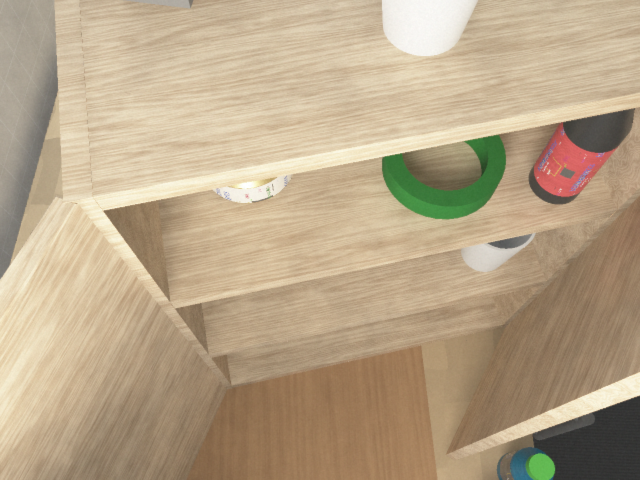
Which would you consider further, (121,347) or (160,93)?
(121,347)

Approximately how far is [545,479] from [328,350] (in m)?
0.32

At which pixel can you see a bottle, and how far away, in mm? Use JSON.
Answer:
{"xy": [577, 154], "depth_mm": 453}

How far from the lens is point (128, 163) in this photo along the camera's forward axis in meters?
0.33

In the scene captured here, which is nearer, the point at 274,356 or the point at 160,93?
the point at 160,93

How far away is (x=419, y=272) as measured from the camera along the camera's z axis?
686mm

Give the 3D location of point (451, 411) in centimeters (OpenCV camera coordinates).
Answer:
(18.3, 23.9, 81.1)

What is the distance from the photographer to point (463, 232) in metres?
0.51

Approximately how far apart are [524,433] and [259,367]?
409 millimetres

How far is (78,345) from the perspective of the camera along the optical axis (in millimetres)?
371

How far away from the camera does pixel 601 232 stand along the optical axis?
564 mm

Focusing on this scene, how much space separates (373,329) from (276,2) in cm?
55.4

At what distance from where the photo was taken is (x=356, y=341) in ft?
2.74

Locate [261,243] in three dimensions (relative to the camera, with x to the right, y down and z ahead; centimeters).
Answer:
(-5.1, 0.3, 50.4)

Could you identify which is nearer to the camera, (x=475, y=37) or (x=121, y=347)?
(x=475, y=37)

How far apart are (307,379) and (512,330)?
0.29 metres

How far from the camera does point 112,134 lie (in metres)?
0.34

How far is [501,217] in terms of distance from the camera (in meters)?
0.51
